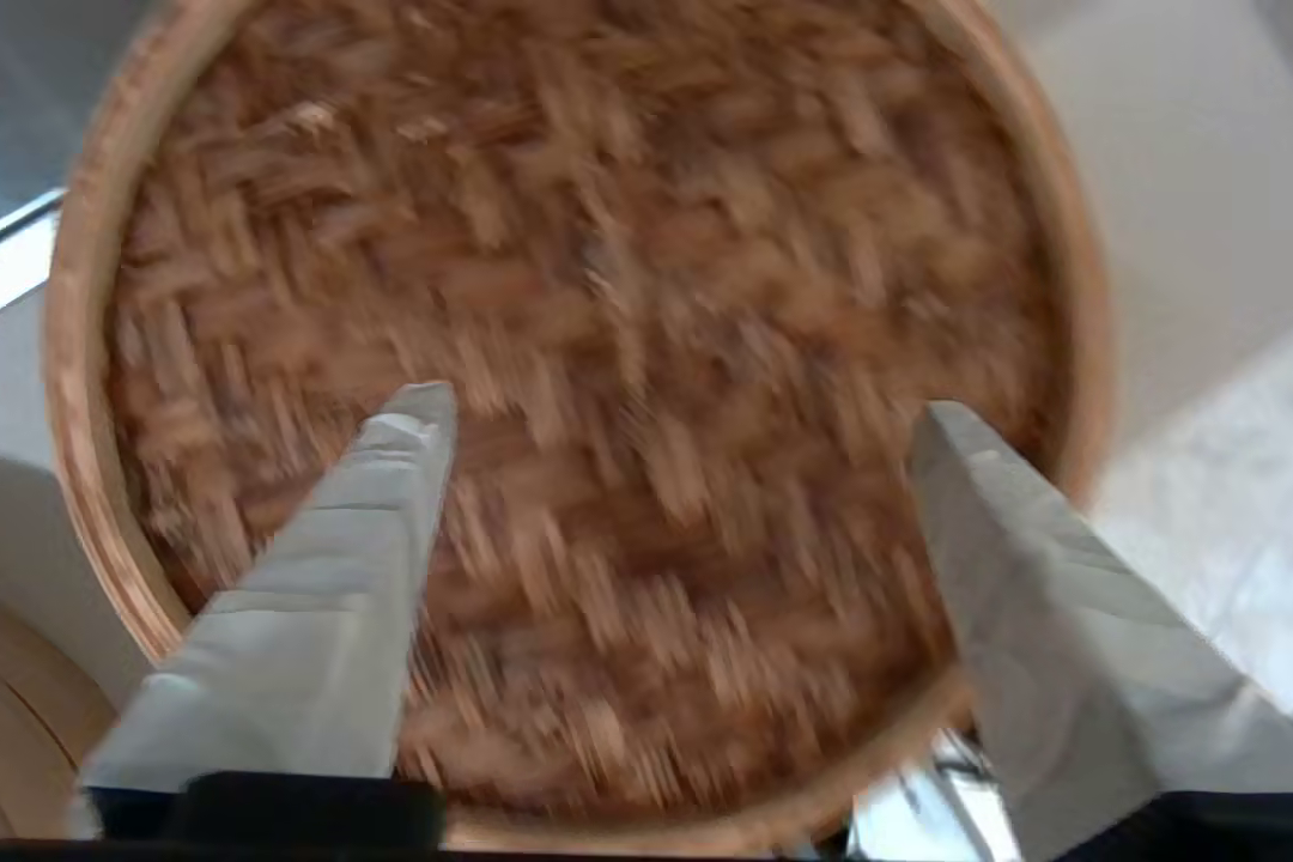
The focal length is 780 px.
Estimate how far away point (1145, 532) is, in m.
0.327
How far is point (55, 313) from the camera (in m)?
0.191
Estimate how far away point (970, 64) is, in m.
0.213
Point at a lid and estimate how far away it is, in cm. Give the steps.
Position in the image: (619, 216)
Edge pixels: (114, 410), (1060, 410)
Size in the image = 1060 - 114 = 946 px
Physical size ~ 25.5 cm
Distance = focal length * physical size / size in the image = 780 * 25.5 / 946 = 21.0 cm
